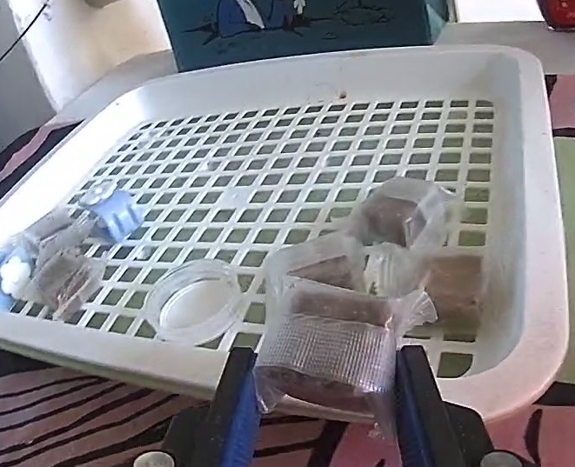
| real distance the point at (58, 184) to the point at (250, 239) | 7 in. |
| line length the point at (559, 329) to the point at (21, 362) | 9 in. |
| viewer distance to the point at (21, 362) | 10 in. |
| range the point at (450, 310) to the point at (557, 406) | 2 in. |
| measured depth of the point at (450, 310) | 7 in. |
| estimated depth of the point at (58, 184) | 14 in. |
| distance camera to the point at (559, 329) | 5 in. |
